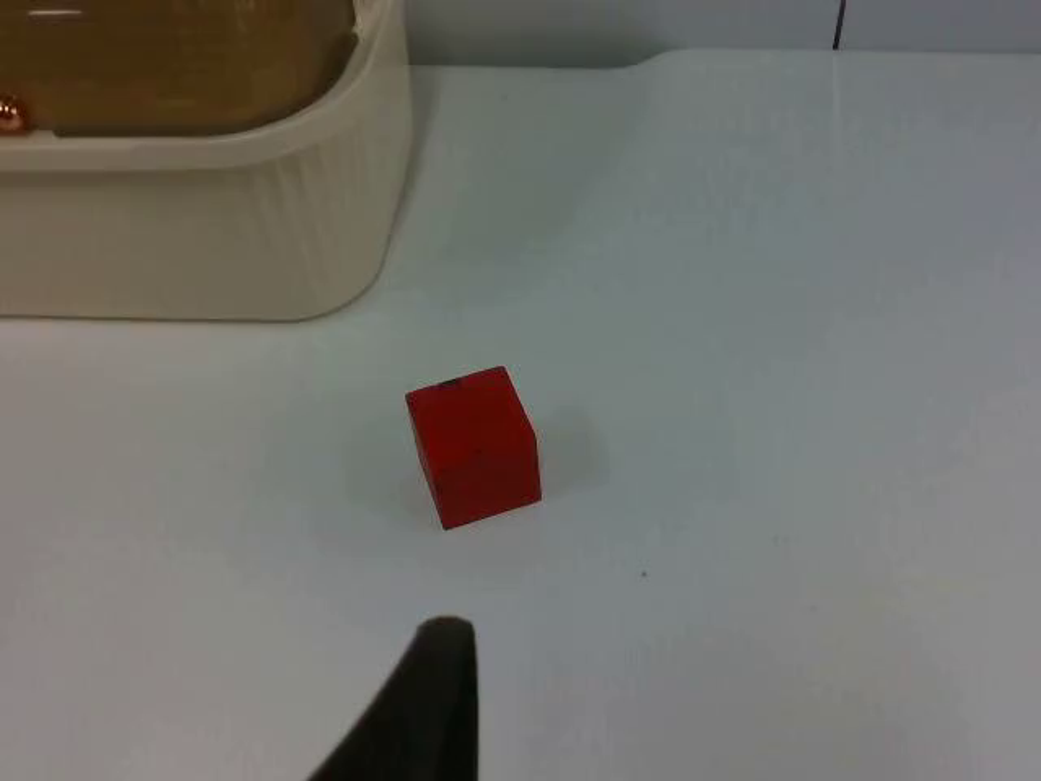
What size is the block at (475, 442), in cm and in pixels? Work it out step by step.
True span ≈ 6.6 cm
Opposite edges: (456, 377), (497, 513)
Span in pixels = √((497 - 456)² + (513 - 377)²) = 142 px
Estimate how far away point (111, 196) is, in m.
0.496
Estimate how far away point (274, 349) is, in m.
0.550
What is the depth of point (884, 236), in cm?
58.1
